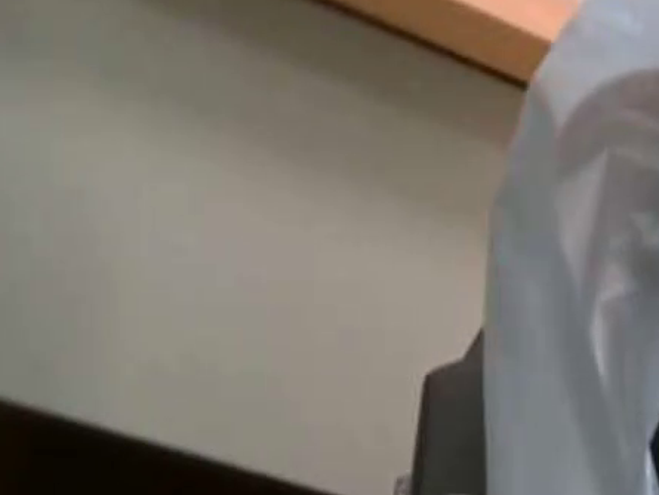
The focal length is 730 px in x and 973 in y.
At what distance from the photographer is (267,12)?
249 millimetres

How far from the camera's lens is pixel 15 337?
28.9 centimetres

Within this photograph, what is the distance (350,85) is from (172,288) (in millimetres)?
85

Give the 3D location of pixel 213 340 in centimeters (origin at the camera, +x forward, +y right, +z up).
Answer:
(28.3, -4.1, -2.6)

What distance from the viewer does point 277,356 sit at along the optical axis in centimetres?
28.3

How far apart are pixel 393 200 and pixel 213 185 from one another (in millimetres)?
62

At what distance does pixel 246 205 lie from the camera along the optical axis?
0.880 feet

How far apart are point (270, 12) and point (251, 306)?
79 millimetres

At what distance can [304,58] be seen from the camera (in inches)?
9.94

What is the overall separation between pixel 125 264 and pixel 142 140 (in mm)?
35

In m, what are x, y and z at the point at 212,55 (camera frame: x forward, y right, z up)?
(0.255, -0.036, 0.046)

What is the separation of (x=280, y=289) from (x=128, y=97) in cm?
6.9

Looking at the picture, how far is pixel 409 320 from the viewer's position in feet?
0.90

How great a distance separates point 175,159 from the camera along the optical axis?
0.872ft

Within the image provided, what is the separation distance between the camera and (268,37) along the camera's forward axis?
252 millimetres

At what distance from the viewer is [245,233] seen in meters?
0.27

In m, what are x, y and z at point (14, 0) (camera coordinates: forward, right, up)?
(0.257, -0.096, 0.057)

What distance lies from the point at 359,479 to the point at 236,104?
0.12 metres
